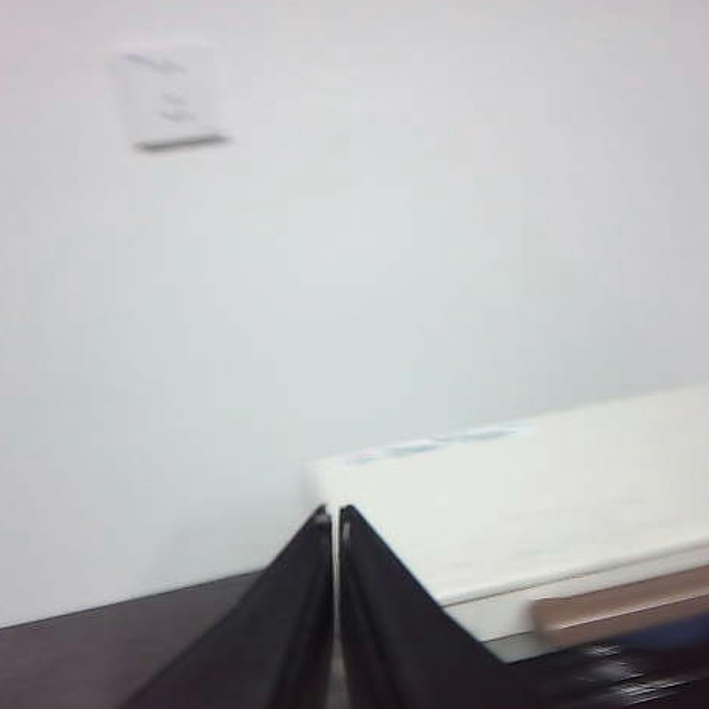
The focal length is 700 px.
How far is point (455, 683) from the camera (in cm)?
7.0
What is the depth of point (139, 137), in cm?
65.1
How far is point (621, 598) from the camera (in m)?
0.339
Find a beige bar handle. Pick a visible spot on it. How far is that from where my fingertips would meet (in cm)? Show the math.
Where the fingertips would meet: pixel (342, 528), depth ≈ 12.3 cm
Beige bar handle: pixel (577, 620), depth ≈ 32.8 cm
Forward = object depth - fingertip depth = 32.8 - 12.3 = 20.5 cm
Right of the fingertips ≈ 11.1 cm
Down from the fingertips ≈ 9.2 cm
Straight-line distance = sqrt(forward^2 + right^2 + down^2) = sqrt(20.5^2 + 11.1^2 + 9.2^2) = 25.1 cm
